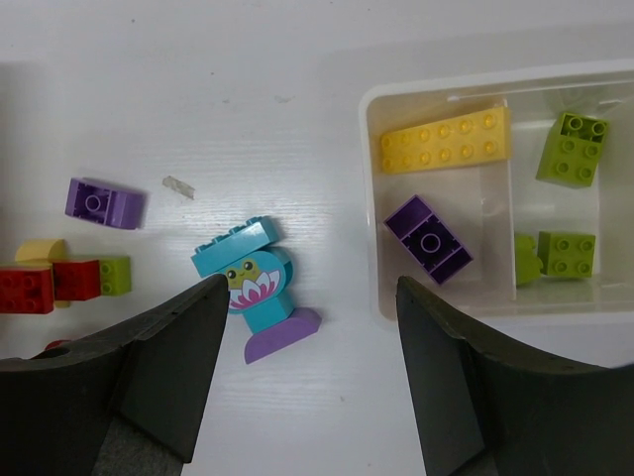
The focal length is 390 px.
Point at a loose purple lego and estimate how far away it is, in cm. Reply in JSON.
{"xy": [104, 203], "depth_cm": 32.3}
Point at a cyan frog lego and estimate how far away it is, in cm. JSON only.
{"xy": [248, 274], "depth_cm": 30.0}
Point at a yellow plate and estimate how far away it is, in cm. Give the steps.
Position in the image: (445, 139)
Edge pixels: (441, 120), (449, 167)
Span in pixels = √((449 - 441)² + (167 - 120)²) = 48 px
Physical span ≈ 3.2 cm
Distance = focal length × physical span / span in pixels = 390 × 3.2 / 48 = 26.0 cm
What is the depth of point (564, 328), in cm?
30.8
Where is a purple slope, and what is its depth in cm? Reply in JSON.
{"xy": [282, 334], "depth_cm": 30.0}
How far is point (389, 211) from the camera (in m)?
0.312
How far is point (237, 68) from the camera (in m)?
0.321
